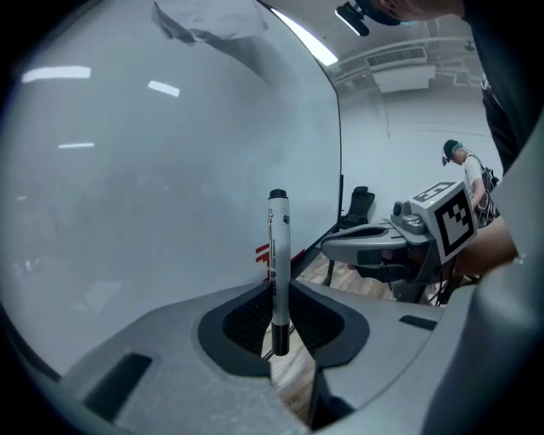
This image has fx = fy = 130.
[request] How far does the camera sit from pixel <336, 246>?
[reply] Pixel <336, 246> sits about 14.2 centimeters away.
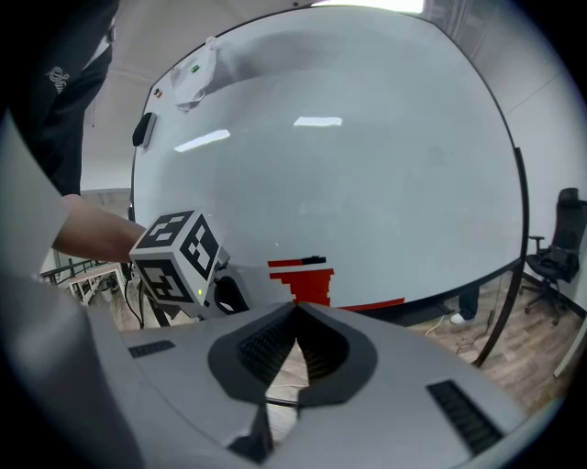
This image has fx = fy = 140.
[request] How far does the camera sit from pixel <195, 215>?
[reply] Pixel <195, 215> sits about 12.4 centimeters away.
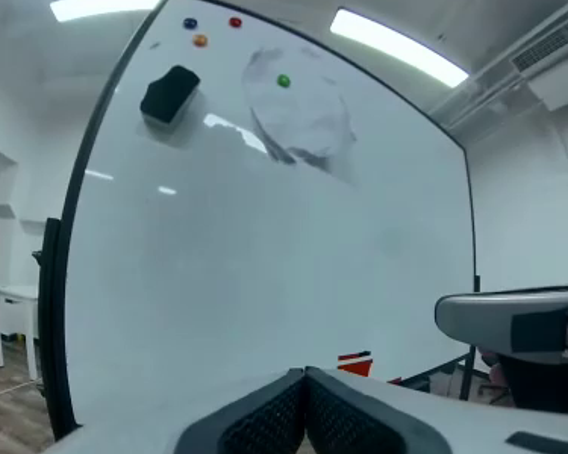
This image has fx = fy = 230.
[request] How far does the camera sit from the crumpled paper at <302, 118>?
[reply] The crumpled paper at <302, 118> sits about 46.9 centimeters away.
